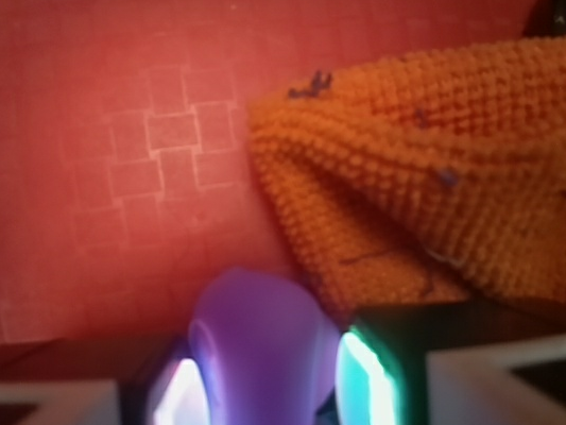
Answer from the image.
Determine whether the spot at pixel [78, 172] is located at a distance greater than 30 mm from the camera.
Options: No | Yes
Yes

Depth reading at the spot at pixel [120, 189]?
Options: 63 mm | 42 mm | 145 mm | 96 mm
63 mm

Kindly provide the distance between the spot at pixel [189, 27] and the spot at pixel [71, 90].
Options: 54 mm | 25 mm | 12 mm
25 mm

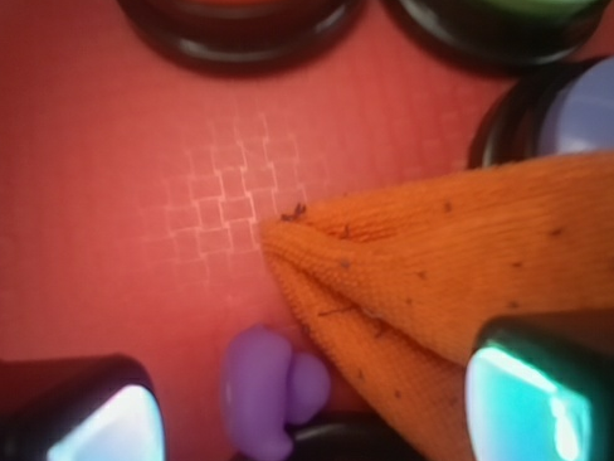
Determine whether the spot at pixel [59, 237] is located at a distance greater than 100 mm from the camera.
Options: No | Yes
Yes

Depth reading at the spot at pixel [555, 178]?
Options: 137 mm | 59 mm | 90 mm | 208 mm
90 mm

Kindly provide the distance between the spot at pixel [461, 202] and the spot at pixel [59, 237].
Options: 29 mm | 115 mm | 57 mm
115 mm

